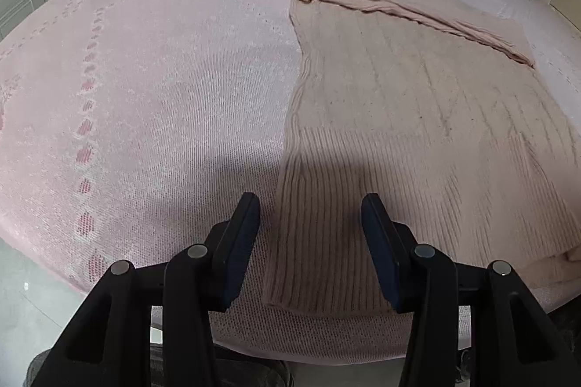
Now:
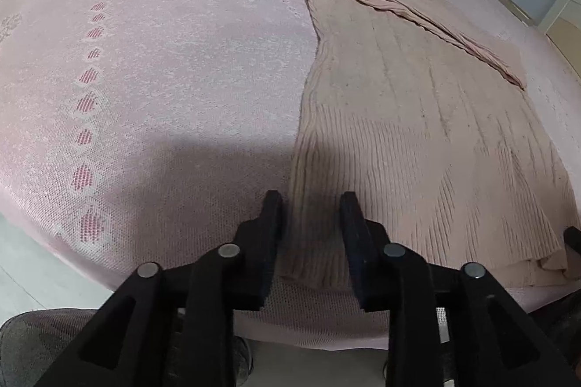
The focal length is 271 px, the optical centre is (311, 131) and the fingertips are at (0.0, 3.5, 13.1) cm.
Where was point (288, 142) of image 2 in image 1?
[273, 170]
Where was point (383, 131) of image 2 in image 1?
[375, 142]
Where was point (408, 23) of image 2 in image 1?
[399, 21]
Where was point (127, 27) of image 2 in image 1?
[116, 75]
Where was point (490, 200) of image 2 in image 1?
[500, 198]
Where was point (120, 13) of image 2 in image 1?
[109, 61]
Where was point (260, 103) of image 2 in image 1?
[243, 133]
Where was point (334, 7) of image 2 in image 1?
[318, 18]
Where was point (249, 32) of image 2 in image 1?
[232, 61]
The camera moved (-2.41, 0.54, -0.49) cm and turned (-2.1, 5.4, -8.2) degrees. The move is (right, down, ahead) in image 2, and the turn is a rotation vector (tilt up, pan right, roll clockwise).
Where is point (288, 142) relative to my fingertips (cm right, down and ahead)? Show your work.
Same point in image 1: (273, 170)
Lens distortion: small
Without the rotation = (273, 170) rotated by (2.1, -5.4, 8.2) degrees = (242, 153)
Shift in x = 242 − 288 = -46 px
Pixels from centre = 242 − 311 = -69 px
Depth = (focal length × move right − pixels from centre × move ahead) / shift = (271 × (-2.41) − (-69) × (-0.49)) / (-46) = (-653.11 − 33.81) / (-46) = -686.92 / (-46) = 14.9 cm
Right of the camera = (x − centre x) × depth / focal length = (288 − 311) × 14.9 / 271 = -1.3 cm
Down from the camera = (y − centre y) × depth / focal length = (142 − 131) × 14.9 / 271 = 0.6 cm
Offset = (right, down, depth) − fingertips = (-1.3, 0.6, 14.9) − (0.0, 3.5, 13.1) = (-1.3, -2.9, 1.8) cm
If I closed now, would that point be between the fingertips? no
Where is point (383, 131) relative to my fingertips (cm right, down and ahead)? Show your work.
Same point in image 1: (375, 142)
Lens distortion: small
Without the rotation = (375, 142) rotated by (2.1, -5.4, 8.2) degrees = (347, 139)
Shift in x = 347 − 383 = -36 px
Pixels from centre = 347 − 311 = 36 px
Depth = (focal length × move right − pixels from centre × move ahead) / shift = (271 × (-2.41) − 36 × (-0.49)) / (-36) = (-653.11 − (-17.64)) / (-36) = -635.47 / (-36) = 17.7 cm
Right of the camera = (x − centre x) × depth / focal length = (383 − 311) × 17.7 / 271 = 4.7 cm
Down from the camera = (y − centre y) × depth / focal length = (131 − 131) × 17.7 / 271 = 0.0 cm
Offset = (right, down, depth) − fingertips = (4.7, 0.0, 17.7) − (0.0, 3.5, 13.1) = (4.7, -3.5, 4.6) cm
If I closed now, would that point be between the fingertips? no
